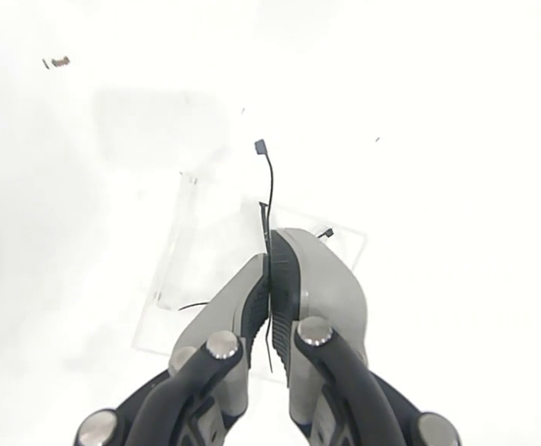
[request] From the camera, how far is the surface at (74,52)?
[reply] About 17.3 cm
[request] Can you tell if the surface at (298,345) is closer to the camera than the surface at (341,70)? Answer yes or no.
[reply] Yes
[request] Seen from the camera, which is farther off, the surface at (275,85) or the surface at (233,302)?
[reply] The surface at (275,85)
